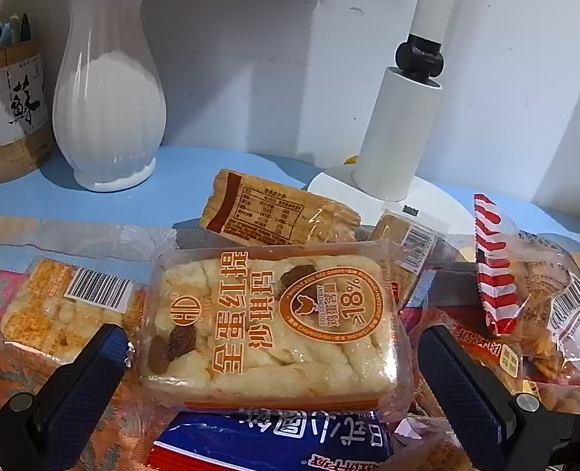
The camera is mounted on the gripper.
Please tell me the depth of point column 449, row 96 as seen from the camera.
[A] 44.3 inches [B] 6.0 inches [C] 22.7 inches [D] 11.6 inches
D
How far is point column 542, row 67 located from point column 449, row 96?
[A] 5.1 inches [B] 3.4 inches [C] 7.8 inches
A
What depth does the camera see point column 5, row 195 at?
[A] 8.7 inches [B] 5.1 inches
A
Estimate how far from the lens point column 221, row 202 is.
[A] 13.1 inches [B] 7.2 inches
B
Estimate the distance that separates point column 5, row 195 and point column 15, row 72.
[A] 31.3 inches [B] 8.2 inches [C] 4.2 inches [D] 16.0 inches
C
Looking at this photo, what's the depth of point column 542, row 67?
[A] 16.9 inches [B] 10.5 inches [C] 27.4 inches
B
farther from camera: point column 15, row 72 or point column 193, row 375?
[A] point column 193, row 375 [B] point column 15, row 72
B
